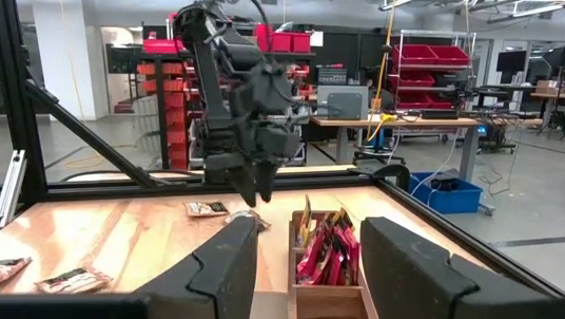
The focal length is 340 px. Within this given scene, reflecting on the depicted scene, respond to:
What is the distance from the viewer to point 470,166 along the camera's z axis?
117.58 inches

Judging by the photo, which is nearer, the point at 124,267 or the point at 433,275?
the point at 433,275

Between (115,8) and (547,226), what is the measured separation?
5306 millimetres

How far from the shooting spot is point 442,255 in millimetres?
74

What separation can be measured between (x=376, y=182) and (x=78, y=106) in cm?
481.3

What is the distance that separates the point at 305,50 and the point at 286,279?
2027mm

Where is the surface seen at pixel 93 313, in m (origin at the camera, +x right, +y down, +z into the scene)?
(-0.019, 0.016, 0.034)

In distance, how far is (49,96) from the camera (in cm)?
63.6

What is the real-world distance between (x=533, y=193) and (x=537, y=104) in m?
1.813

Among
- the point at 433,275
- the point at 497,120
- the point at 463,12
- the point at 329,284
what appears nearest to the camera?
the point at 433,275

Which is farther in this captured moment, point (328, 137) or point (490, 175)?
point (490, 175)

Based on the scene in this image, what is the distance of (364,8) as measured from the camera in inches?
188.57

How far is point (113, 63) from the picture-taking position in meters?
4.573

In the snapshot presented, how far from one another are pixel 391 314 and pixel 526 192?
12.684 feet

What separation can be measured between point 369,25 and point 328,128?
298.3cm

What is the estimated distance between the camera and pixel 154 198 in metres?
0.694

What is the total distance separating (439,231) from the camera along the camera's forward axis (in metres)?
0.577

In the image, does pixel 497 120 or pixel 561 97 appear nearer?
pixel 497 120

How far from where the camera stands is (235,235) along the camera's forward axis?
83mm

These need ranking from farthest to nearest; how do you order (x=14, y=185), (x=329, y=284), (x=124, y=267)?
1. (x=14, y=185)
2. (x=124, y=267)
3. (x=329, y=284)

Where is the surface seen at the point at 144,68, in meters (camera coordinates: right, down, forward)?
(-1.055, -0.698, 2.596)

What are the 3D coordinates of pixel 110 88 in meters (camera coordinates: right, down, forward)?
(-2.376, -0.979, 4.647)

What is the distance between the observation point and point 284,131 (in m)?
0.537
